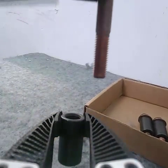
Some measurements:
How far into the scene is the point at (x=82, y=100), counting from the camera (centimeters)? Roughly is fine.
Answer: around 35 centimeters
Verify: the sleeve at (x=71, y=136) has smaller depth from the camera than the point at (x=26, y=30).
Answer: yes
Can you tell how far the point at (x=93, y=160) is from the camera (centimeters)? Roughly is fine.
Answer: around 8 centimeters
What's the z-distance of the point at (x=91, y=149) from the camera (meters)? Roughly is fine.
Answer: around 0.09 meters
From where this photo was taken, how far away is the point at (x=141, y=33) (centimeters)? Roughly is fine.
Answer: around 44 centimeters
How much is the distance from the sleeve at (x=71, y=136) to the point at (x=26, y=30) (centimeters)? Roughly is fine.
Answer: around 74 centimeters
